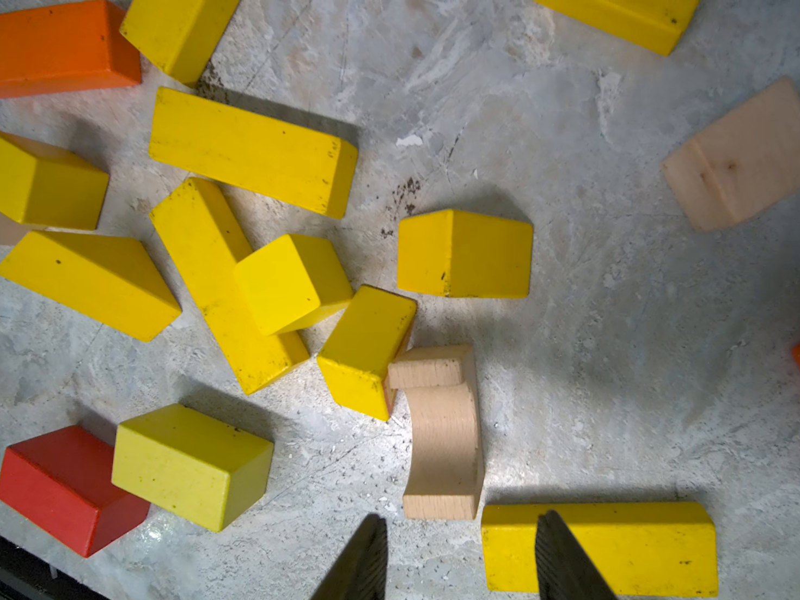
If the wrist camera were rolled a full turn about its viewing axis before the shot, which side of the bare wooden block seen at (757, 155) would the yellow block seen at (264, 155) appear on, left or right?
Options: left | right
left

Turned a quarter turn clockwise, would the yellow block seen at (264, 155) sit above the bare wooden block seen at (757, 155) in the picture?
Options: yes | no
yes

